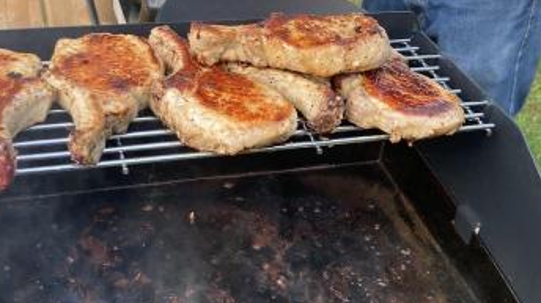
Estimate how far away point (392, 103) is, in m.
0.75
